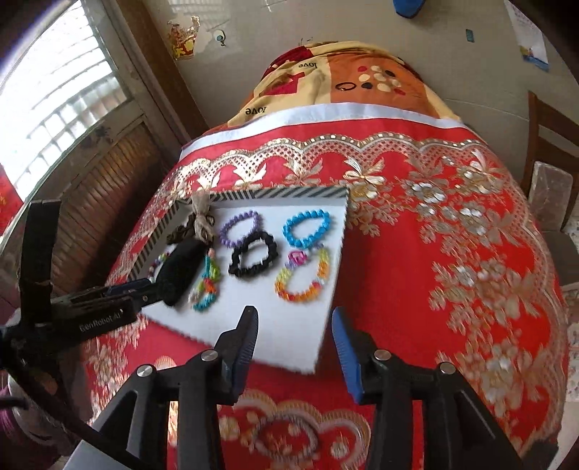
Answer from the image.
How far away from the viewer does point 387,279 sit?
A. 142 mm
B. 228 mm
B

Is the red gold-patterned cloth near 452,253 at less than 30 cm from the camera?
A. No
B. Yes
B

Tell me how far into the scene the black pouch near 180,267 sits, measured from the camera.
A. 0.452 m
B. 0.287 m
B

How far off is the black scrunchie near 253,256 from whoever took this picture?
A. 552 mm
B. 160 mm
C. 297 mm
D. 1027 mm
C

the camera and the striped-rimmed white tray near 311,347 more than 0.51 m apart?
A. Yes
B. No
B

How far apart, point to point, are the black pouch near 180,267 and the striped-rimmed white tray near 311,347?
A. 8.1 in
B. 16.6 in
A

